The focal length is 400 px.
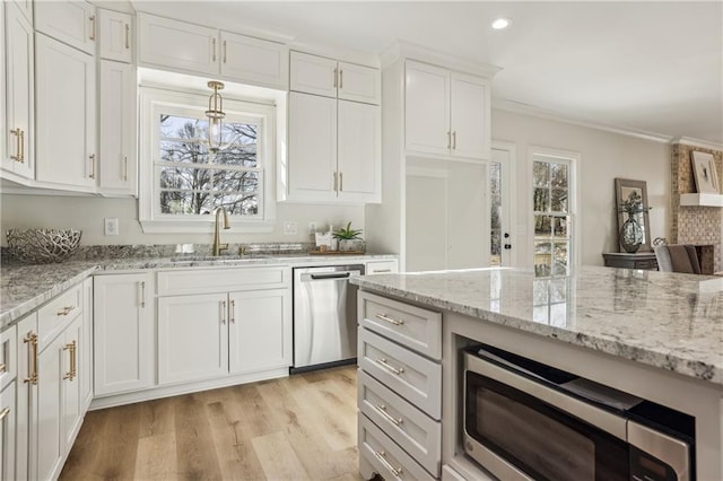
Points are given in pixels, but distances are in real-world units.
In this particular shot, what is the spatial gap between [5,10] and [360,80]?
2.31 m

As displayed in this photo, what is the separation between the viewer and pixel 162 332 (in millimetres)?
2584

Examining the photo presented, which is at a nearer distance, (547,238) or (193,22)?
(193,22)

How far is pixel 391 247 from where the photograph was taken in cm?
342

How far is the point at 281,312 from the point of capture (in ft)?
9.64

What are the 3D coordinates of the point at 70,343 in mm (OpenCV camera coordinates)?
(-1320, 469, 1804)

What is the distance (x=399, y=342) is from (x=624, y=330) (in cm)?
79

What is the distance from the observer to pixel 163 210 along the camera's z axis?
3.10m

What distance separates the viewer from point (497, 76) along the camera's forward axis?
12.6ft

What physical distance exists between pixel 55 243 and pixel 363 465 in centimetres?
219

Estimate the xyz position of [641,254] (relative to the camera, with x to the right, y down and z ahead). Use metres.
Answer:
(3.67, 0.19, 5.22)

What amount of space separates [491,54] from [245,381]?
3277 mm

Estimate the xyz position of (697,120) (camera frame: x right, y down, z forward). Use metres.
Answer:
(4.39, -1.57, 5.19)

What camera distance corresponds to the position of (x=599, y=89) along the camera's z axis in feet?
13.6

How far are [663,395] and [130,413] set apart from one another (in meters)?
2.69

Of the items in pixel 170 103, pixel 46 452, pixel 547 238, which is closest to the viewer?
pixel 46 452

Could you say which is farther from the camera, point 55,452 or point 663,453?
point 55,452

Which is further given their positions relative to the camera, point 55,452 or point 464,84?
point 464,84

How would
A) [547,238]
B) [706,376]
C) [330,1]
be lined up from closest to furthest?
[706,376], [330,1], [547,238]

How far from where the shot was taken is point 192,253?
3133 millimetres

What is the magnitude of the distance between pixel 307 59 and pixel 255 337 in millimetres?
2200

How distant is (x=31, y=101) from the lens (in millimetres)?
2105

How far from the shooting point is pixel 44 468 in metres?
1.42
